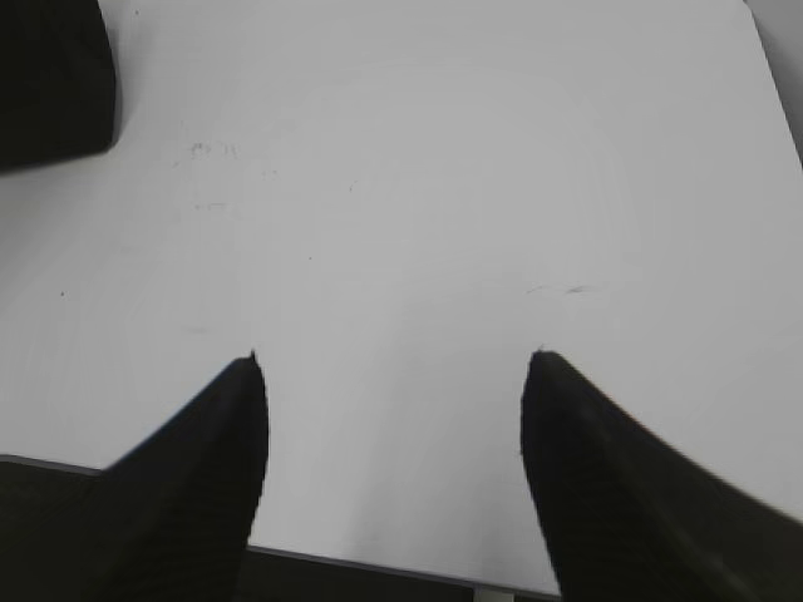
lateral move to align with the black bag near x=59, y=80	Left 21.1 centimetres.
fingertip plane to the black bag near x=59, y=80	32.1 centimetres.
